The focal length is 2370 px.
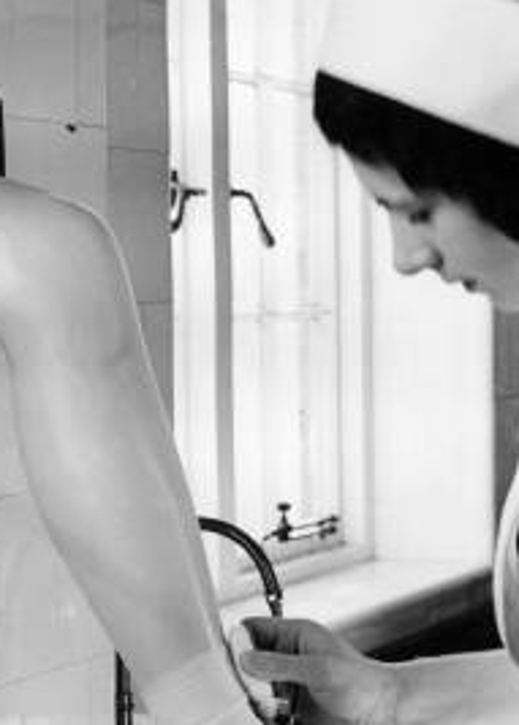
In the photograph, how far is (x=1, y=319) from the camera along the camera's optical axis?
59.9 inches

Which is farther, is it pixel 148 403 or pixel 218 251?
pixel 218 251

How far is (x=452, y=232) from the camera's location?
4.07ft

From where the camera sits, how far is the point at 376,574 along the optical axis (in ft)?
8.68

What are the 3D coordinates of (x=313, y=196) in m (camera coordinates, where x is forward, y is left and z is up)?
(2.59, -0.06, 0.18)

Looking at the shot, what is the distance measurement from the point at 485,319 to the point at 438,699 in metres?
1.38

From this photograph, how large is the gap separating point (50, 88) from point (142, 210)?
221 millimetres

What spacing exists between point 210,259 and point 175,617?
74 centimetres

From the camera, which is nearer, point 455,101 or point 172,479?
point 455,101

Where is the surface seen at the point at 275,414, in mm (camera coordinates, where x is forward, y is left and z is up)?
(2529, -17, -55)

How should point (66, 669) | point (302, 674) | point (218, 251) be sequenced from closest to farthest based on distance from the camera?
point (302, 674), point (66, 669), point (218, 251)

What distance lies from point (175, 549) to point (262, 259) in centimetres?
99

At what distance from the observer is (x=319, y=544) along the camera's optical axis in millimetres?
2609

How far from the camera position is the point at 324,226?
2632 mm

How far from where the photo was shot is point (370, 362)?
2729 millimetres

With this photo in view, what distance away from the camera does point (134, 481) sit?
1522 millimetres

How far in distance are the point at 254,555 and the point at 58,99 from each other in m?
0.42

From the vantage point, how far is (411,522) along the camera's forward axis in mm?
2794

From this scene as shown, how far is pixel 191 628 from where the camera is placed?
1530mm

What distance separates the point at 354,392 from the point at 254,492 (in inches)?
11.9

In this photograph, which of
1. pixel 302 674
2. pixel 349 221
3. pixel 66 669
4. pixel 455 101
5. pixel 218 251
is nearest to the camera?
pixel 455 101

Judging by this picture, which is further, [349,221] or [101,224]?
[349,221]

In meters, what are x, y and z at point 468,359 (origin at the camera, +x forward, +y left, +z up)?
(2.76, -0.24, 0.00)
